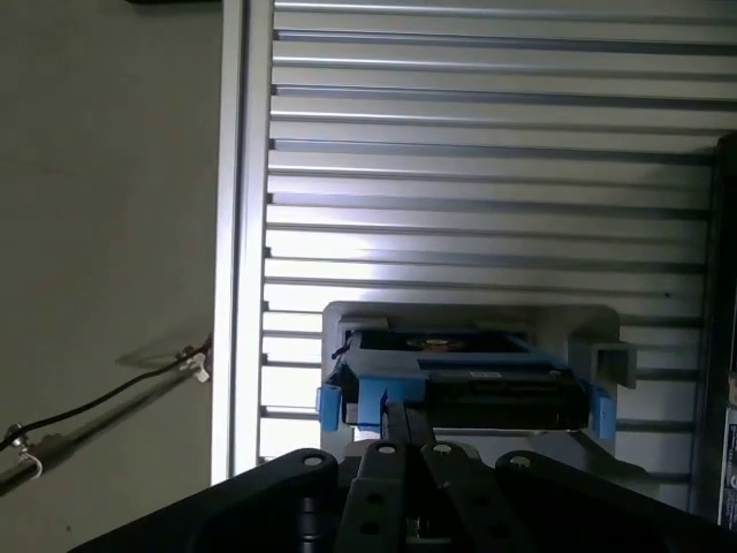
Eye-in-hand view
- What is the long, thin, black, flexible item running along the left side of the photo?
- a cable
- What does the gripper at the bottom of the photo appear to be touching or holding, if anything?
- a blue and black boxy device
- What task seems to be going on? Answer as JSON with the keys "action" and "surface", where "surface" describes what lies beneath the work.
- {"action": "handling a boxy device in a grey holder", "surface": "silver slatted metal"}
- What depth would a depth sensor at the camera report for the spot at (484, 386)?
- 18.8 cm
